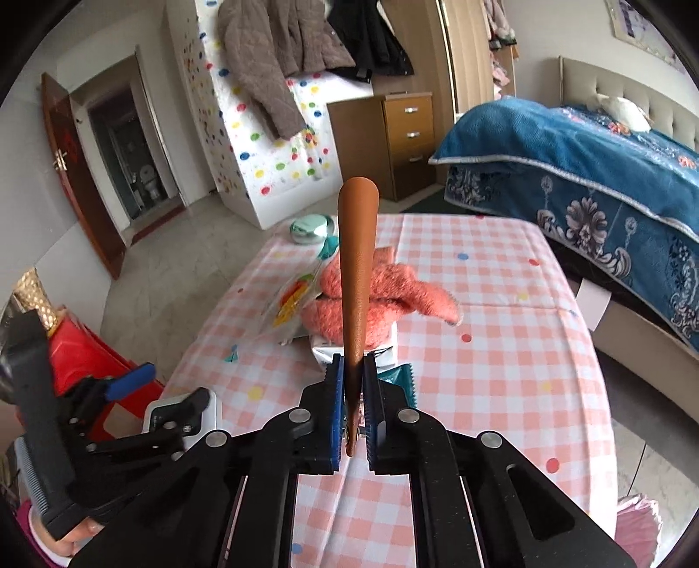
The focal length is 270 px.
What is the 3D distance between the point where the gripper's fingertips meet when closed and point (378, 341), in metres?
0.056

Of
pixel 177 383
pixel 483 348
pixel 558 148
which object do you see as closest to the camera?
pixel 483 348

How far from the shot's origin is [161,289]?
1216 mm

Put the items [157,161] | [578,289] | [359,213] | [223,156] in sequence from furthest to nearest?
[157,161]
[223,156]
[578,289]
[359,213]

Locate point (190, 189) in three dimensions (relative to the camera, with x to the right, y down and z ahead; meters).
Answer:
(-1.729, -1.142, 2.317)

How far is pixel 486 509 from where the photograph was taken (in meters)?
0.042

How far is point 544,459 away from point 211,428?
25.8 centimetres

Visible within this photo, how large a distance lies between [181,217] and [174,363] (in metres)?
1.917

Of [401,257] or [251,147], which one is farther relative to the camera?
[251,147]

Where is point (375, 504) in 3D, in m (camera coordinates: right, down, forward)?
(0.014, 0.137, 0.139)

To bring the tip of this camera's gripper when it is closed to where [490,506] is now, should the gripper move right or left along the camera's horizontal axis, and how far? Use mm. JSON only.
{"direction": "right", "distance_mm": 31}

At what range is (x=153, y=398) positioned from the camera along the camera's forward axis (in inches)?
17.68

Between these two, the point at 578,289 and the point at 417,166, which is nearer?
the point at 578,289

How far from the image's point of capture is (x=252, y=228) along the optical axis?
1479 mm

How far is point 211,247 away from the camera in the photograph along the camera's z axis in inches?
56.06

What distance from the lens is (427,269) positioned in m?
0.304

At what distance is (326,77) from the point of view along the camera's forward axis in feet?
3.785

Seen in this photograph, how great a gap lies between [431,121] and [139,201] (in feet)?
15.424

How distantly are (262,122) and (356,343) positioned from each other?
141.6 centimetres

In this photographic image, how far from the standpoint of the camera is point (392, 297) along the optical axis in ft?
0.635

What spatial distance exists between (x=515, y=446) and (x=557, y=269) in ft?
0.807

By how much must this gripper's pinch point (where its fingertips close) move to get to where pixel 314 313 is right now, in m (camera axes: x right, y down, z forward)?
(-0.030, -0.024, 0.069)

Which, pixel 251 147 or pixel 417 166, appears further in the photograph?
pixel 417 166

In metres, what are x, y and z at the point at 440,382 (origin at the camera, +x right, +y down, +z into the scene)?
(0.069, 0.068, 0.200)

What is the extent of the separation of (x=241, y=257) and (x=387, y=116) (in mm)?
995

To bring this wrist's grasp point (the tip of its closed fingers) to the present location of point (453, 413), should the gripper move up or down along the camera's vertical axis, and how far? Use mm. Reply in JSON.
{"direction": "down", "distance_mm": 50}

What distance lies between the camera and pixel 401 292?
0.189m
